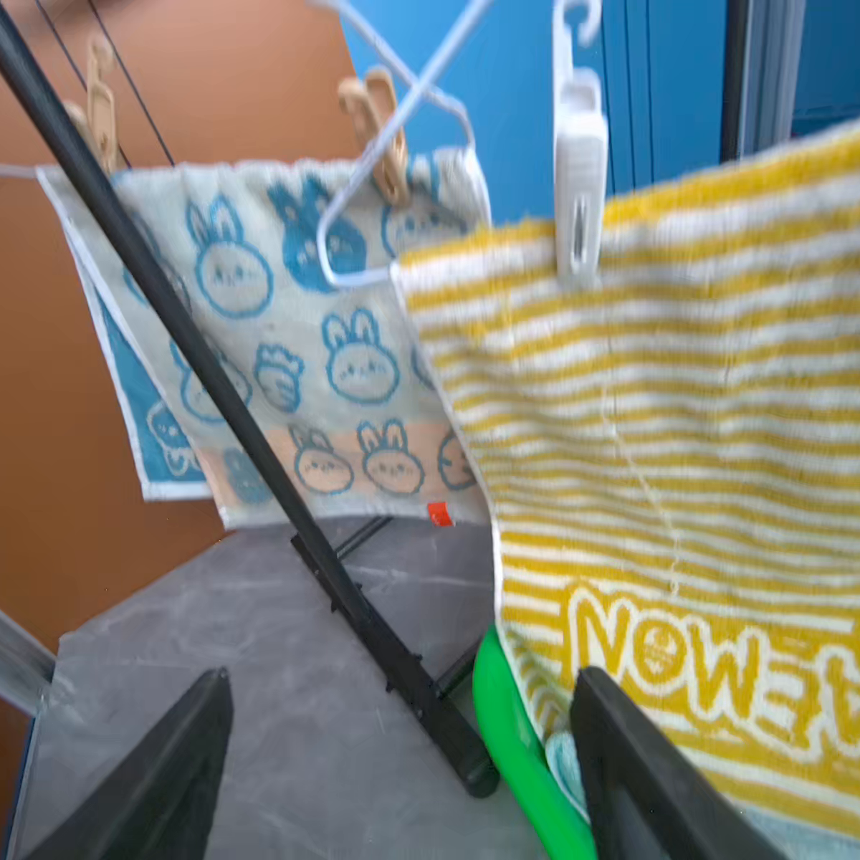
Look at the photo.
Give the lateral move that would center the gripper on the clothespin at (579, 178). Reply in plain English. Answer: With respect to the gripper tips, the lateral displacement of the clothespin at (579, 178) is 5.2 cm right.
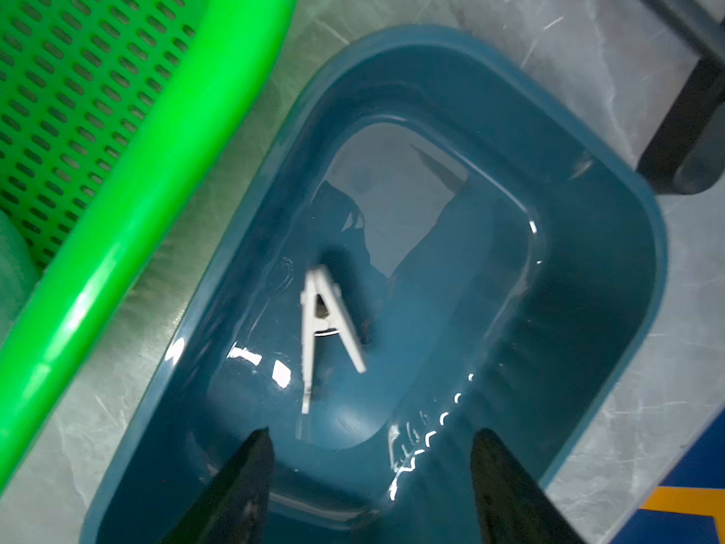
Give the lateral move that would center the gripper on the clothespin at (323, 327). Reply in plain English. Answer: With respect to the gripper tips, the lateral displacement of the clothespin at (323, 327) is 2.7 cm left.
